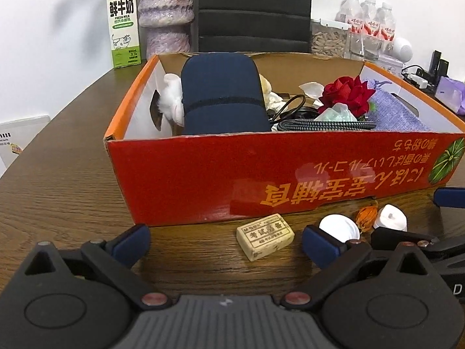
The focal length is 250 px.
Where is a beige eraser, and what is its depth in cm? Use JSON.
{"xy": [265, 236], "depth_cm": 14.5}
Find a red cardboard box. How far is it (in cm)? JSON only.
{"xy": [196, 174], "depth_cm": 13.4}
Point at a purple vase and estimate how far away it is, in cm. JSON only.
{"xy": [167, 10], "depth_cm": 44.5}
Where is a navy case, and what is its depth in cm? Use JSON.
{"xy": [224, 96], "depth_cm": 19.4}
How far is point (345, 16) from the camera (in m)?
0.516
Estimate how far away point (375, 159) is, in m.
0.146
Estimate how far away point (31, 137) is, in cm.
73.9
